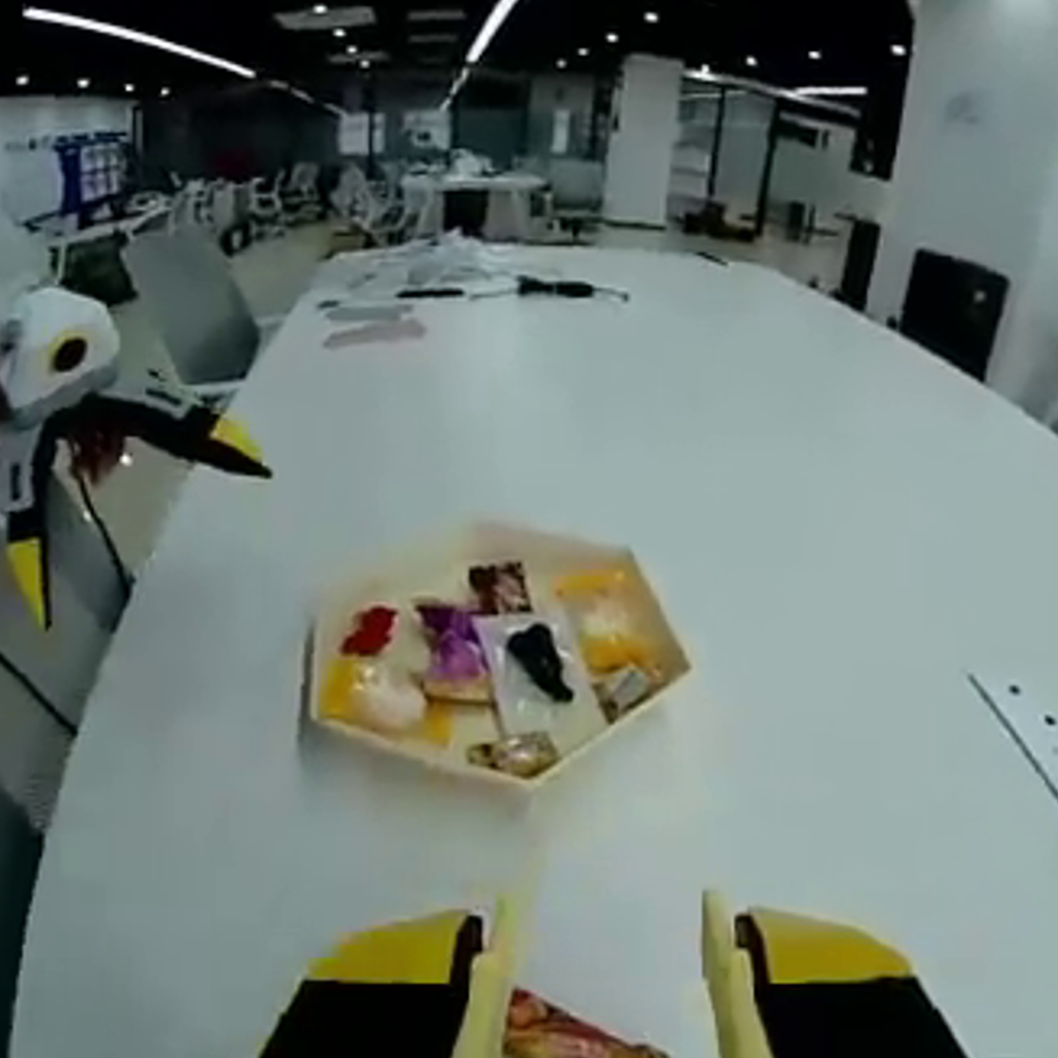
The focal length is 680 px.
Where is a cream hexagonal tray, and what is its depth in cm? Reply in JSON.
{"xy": [425, 571], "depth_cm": 43.3}
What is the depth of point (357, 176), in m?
5.279
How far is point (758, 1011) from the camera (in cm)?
7.7
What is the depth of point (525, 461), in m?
0.600
